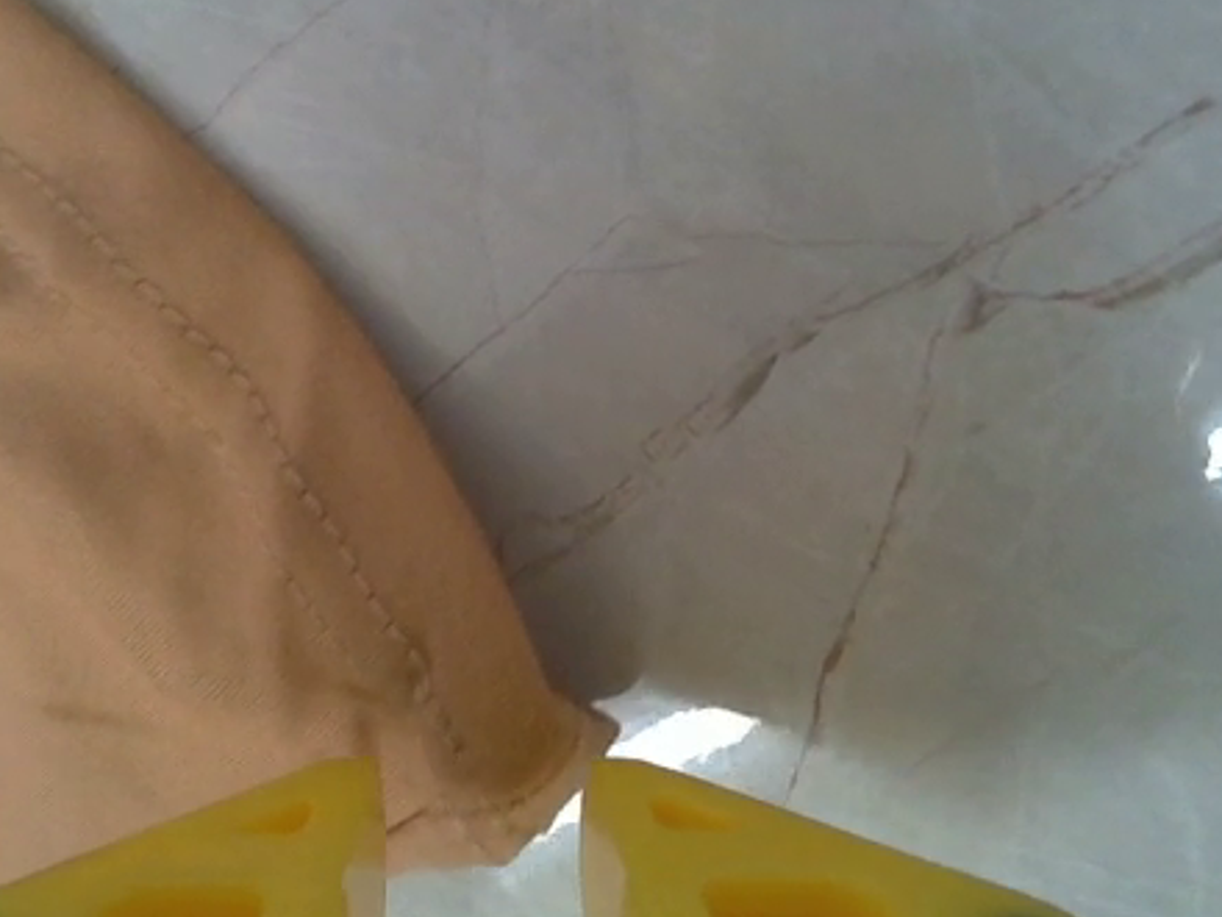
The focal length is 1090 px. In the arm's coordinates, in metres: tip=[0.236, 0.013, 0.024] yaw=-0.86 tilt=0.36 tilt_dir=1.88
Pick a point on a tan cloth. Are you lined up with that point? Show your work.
Tan cloth: pixel (20, 518)
Going straight down, the gripper lands at: (510, 754)
Offset right in the image ≈ -0.055 m
Offset up in the image ≈ 0.016 m
Image right, in the arm's axes = (cos(yaw), sin(yaw)) = (cos(-0.86), sin(-0.86)) = (0.652, -0.758)
Image up, in the arm's axes = (-sin(yaw), cos(yaw)) = (0.758, 0.652)
Move = offset right × image right + offset up × image up = -0.055 × (0.652, -0.758) + 0.016 × (0.758, 0.652) = (-0.024, 0.052) m
New position = tip + move = (0.236, 0.013) + (-0.024, 0.052) = (0.212, 0.065) m
Length of the move = √((-0.024)² + 0.052²) = 0.057 m
Lined up (within 0.02 m)? 0.057 ≥ 0.02, so no
